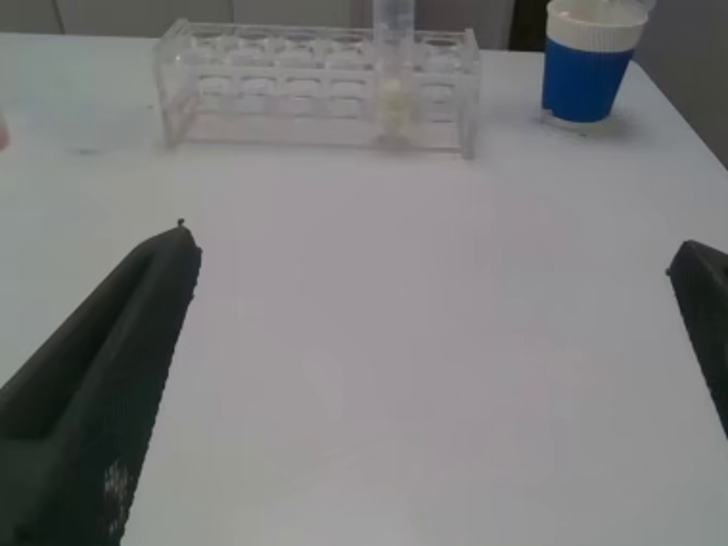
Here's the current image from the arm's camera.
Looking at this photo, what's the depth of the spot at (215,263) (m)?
~0.379 m
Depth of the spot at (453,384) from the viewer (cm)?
~30.8 cm
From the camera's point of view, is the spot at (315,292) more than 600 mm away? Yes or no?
No
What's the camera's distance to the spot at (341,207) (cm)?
~42.6 cm
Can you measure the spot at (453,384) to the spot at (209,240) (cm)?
~18.3 cm
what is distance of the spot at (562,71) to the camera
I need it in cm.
~49.8 cm
